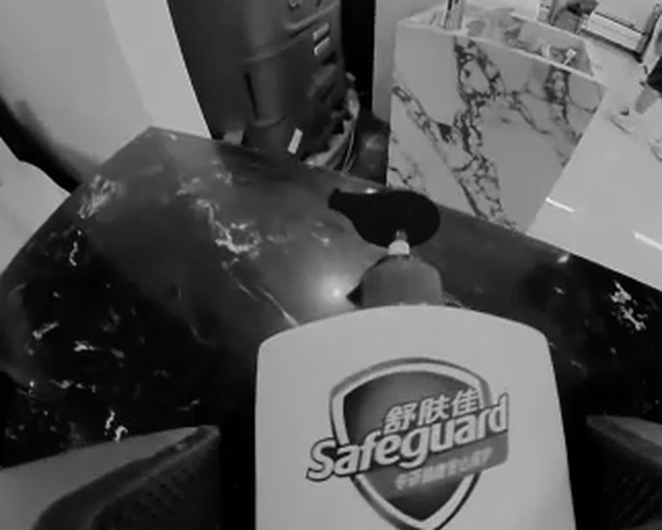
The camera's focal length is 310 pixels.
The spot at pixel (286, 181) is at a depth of 19.7 cm.
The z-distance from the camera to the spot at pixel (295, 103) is 77.1 cm.
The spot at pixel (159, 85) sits 43.6 cm from the camera.
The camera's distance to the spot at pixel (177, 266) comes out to 17.0 cm.
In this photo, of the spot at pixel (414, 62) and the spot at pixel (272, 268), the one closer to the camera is the spot at pixel (272, 268).
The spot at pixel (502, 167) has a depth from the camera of 67.1 cm.
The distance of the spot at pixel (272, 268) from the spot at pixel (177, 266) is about 5.5 cm.
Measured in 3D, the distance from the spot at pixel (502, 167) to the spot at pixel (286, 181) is 67.8 cm.
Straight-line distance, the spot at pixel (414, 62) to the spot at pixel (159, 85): 50.8 cm.
